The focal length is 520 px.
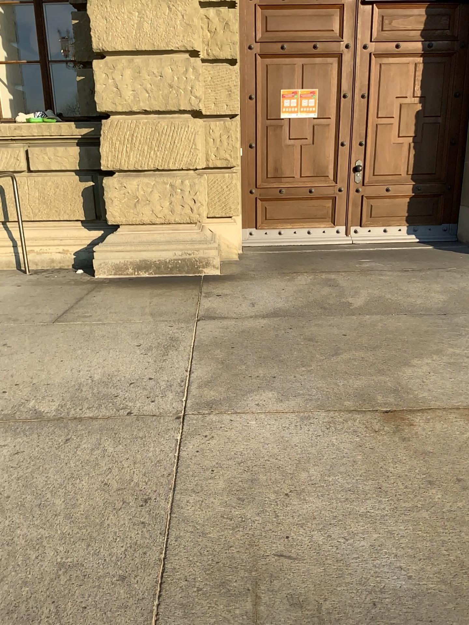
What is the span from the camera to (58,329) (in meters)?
3.57

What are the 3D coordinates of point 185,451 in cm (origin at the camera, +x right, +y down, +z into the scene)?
(-19, 59, 211)

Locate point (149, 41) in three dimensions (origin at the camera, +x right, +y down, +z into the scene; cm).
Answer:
(-75, -234, 459)

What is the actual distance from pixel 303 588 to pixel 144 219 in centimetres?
404

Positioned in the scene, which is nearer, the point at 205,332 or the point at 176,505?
the point at 176,505

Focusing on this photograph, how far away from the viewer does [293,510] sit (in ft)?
5.76

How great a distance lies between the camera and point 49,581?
4.91ft

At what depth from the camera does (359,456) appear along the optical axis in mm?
2057

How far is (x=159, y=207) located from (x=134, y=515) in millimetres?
3630

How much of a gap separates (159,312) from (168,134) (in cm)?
189

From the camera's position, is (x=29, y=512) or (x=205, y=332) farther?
(x=205, y=332)

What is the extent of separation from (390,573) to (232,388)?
1296 millimetres

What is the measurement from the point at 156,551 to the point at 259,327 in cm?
209

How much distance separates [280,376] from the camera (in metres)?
2.79

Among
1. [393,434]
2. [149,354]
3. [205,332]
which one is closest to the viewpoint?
[393,434]

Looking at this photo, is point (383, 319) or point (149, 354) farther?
point (383, 319)

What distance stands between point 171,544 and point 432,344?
217cm

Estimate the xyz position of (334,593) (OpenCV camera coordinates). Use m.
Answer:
(0.28, 0.79, 1.43)

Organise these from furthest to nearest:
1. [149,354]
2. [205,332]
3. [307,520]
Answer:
1. [205,332]
2. [149,354]
3. [307,520]

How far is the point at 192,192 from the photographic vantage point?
16.3 feet

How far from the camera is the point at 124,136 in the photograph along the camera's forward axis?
4.82m

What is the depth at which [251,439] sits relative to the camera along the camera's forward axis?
219cm

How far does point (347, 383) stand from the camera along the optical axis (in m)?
2.70
